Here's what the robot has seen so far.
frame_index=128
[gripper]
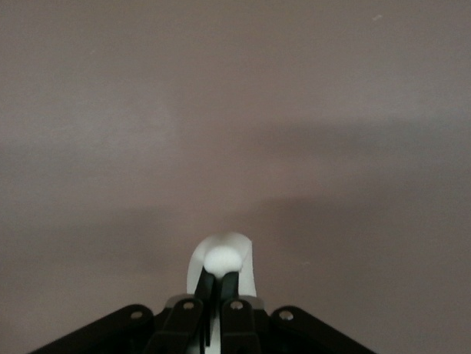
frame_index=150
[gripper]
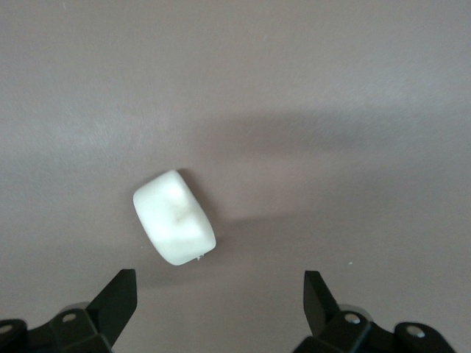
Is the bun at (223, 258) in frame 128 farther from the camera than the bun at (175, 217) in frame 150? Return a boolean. False
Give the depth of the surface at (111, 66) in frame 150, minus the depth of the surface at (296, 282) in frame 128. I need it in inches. -4.0in.
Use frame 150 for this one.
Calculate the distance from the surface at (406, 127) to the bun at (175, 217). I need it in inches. 7.4in.
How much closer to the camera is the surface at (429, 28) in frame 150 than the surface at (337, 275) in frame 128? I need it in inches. 3.5in.
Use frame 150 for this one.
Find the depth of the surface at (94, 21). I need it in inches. 7.6in.
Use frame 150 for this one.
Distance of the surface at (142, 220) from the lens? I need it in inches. 7.3in.
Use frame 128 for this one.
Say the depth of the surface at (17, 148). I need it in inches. 11.0in.
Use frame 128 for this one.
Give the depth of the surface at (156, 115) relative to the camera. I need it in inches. 10.9in.
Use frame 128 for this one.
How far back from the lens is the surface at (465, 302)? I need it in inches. 12.1in.
